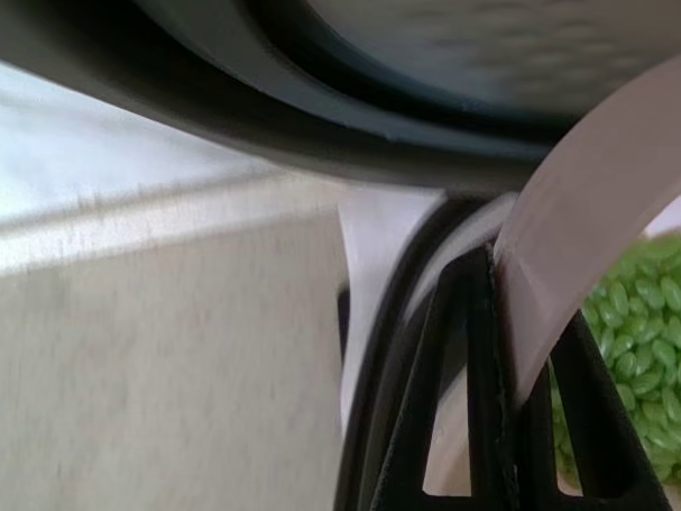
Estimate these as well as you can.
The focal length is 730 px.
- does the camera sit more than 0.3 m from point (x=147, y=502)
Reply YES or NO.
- YES
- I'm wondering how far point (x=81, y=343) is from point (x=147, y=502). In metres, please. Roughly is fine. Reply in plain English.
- It's about 0.12 m.
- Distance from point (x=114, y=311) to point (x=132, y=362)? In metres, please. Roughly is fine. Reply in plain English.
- It comes to 0.04 m.
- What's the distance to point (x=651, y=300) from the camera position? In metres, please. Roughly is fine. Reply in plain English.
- Depth: 0.16 m.
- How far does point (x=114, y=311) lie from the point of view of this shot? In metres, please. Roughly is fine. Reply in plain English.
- The camera is 0.50 m from point (x=114, y=311).
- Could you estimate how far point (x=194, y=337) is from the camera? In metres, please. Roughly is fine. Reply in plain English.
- Roughly 0.47 m from the viewpoint.
